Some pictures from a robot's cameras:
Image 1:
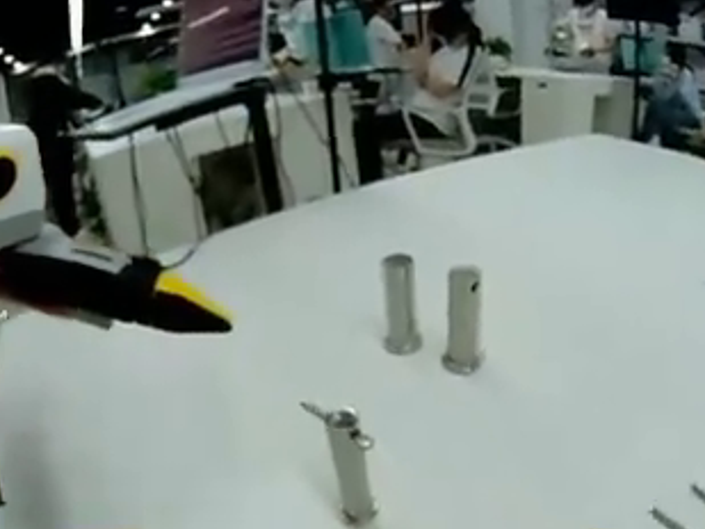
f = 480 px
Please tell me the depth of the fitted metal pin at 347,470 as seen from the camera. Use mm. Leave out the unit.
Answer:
184
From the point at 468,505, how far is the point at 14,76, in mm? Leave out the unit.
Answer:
6069
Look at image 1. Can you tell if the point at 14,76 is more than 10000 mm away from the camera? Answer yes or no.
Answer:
no
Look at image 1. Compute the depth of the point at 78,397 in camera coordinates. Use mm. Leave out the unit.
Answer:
304
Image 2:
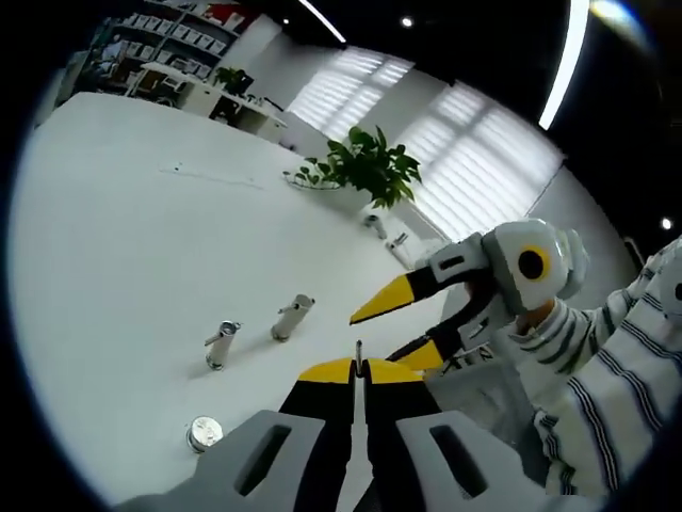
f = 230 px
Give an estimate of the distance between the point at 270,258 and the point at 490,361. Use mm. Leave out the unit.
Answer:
405
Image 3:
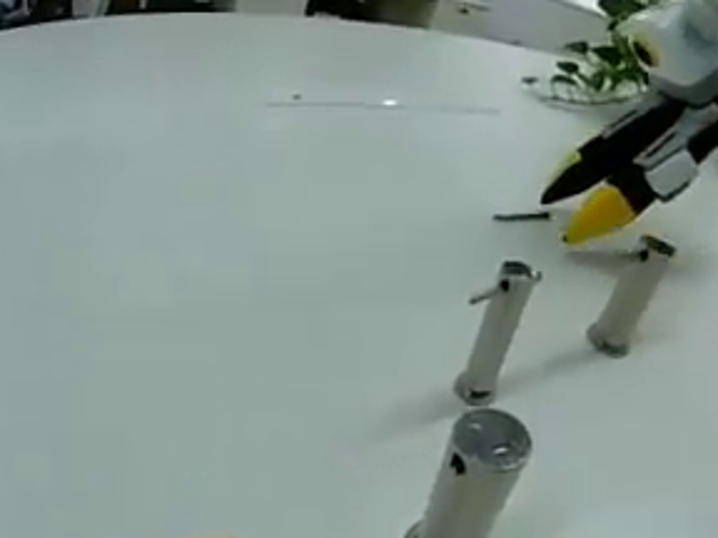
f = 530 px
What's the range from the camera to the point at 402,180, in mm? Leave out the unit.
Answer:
389
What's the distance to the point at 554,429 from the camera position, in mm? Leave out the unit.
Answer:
203
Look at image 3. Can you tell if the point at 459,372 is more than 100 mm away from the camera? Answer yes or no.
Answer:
yes
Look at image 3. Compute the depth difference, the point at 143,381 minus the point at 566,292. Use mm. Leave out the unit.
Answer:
-98
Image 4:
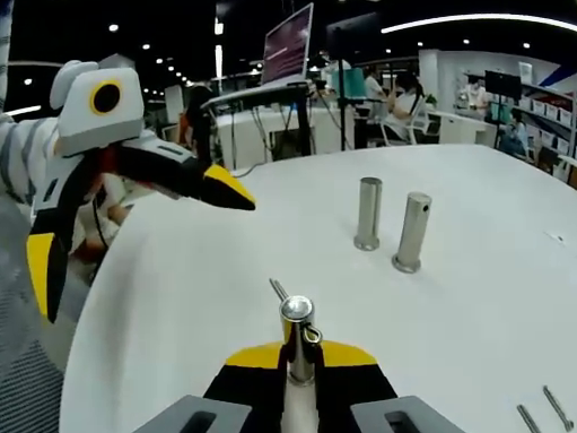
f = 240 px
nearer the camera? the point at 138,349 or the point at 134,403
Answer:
point at 134,403
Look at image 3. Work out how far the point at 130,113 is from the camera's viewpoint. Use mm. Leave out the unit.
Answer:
431
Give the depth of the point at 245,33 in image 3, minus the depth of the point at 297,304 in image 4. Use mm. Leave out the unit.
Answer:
695
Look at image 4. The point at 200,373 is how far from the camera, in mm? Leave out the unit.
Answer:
116
